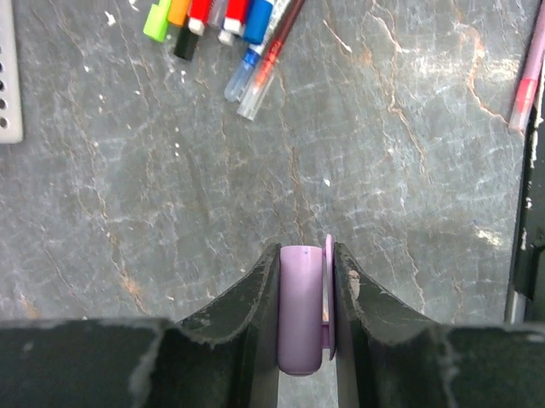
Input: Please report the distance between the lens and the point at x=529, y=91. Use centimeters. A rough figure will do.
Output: 27 centimetres
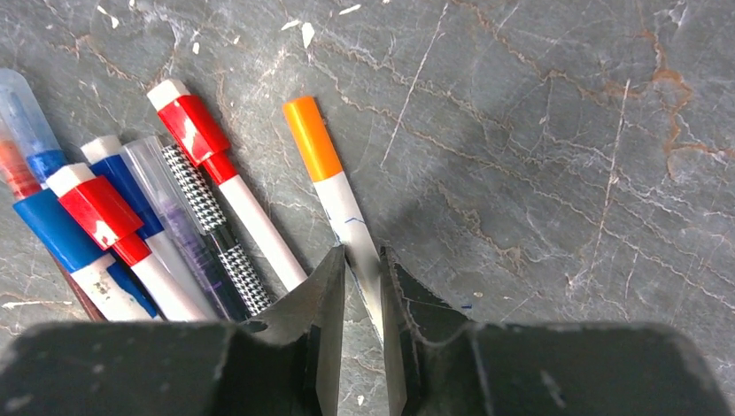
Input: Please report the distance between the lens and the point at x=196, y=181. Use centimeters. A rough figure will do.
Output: 15 centimetres
